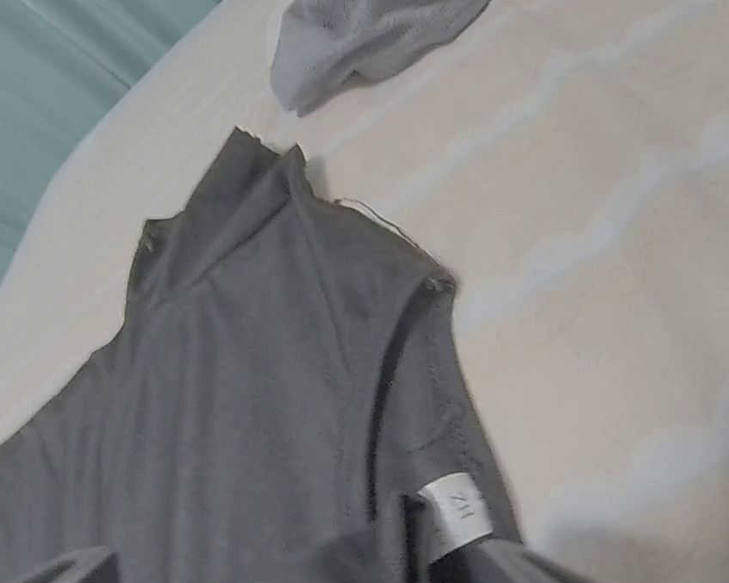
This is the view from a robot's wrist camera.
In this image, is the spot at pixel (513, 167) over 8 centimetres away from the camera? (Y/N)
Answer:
Y
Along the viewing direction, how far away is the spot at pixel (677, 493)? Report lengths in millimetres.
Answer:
101 millimetres
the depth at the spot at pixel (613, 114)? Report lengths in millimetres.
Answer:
169 millimetres
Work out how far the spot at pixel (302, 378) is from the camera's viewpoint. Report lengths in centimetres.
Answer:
18.4 centimetres
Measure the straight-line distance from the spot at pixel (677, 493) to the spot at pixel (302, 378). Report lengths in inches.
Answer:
5.5 inches
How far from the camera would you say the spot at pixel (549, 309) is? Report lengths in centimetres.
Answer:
14.8 centimetres
